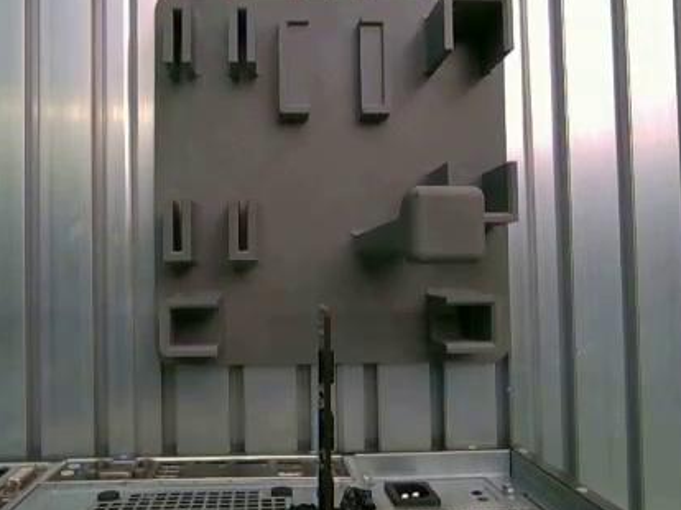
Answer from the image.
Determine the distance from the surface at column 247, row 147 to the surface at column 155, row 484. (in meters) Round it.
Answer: 0.19 m.
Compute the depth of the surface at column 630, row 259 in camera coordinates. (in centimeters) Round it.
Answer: 41 cm.
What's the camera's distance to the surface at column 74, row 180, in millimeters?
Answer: 370 mm.
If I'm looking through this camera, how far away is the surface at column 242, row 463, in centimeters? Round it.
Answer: 36 cm.
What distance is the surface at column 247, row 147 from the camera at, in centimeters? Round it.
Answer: 38 cm.
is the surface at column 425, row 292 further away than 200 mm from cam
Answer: Yes.
